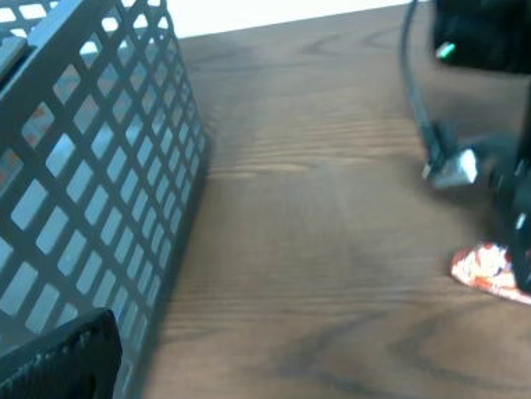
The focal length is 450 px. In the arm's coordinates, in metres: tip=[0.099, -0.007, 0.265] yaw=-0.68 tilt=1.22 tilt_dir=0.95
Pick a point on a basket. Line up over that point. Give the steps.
Basket: pixel (43, 144)
Going straight down, the gripper lands: below the picture
Offset right in the picture: about -0.160 m
Offset up in the picture: about 0.133 m
Picture right, in the arm's axes = (cos(yaw), sin(yaw)) = (cos(-0.68), sin(-0.68)) = (0.778, -0.629)
Picture up, in the arm's axes = (-sin(yaw), cos(yaw)) = (0.629, 0.778)
Move = offset right * picture right + offset up * picture up = -0.160 * (0.778, -0.629) + 0.133 * (0.629, 0.778) = (-0.041, 0.204) m
Goal = tip + move = (0.099, -0.007) + (-0.041, 0.204) = (0.058, 0.197) m
Distance to move = sqrt((-0.041)^2 + 0.204^2) = 0.208 m
Already lined up (within 0.02 m)? 0.208 >= 0.02, so no
